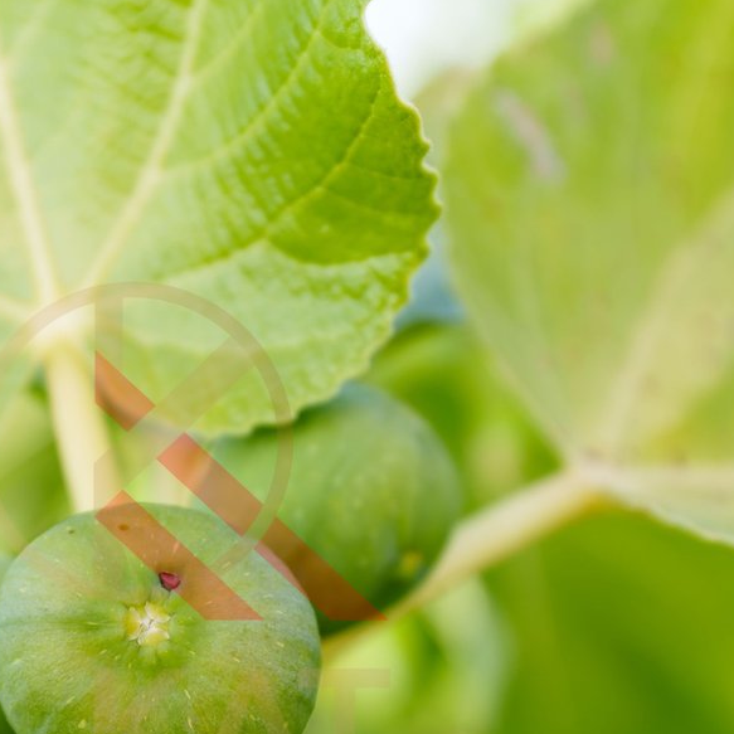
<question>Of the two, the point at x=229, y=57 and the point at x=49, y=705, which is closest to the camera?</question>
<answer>The point at x=49, y=705 is closer to the camera.</answer>
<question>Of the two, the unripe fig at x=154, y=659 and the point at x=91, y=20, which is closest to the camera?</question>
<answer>The unripe fig at x=154, y=659 is closer to the camera.</answer>
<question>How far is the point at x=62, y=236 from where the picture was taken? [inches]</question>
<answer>Approximately 10.4 inches.</answer>
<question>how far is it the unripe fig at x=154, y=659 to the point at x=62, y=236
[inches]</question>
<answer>Roughly 3.1 inches in a straight line.</answer>
